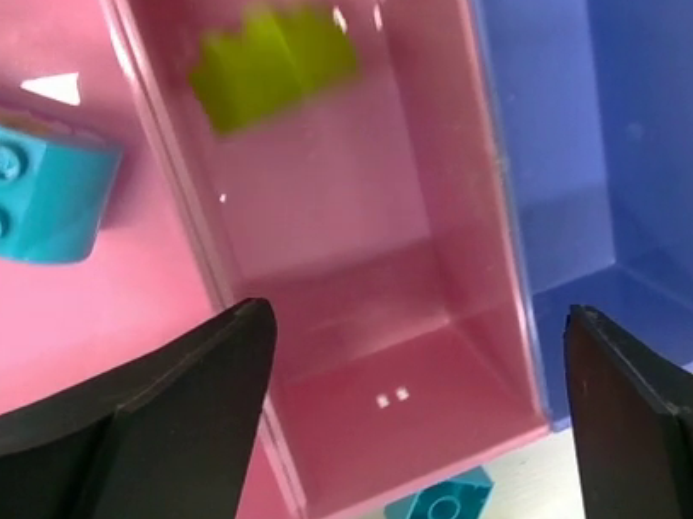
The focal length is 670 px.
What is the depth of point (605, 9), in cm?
22.9
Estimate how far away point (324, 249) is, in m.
0.23
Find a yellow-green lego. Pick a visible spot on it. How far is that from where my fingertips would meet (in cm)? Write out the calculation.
Where the fingertips would meet: at (410, 317), depth ≈ 14.9 cm
Yellow-green lego: at (254, 74), depth ≈ 19.8 cm
Ahead = object depth - fingertip depth = 19.8 - 14.9 = 4.9 cm
Right of the fingertips ≈ -4.8 cm
Down from the fingertips ≈ -6.7 cm
Total distance = √(ahead² + right² + down²) = √(4.9² + (-4.8)² + (-6.7)²) = 9.6 cm
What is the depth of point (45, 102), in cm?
19.1
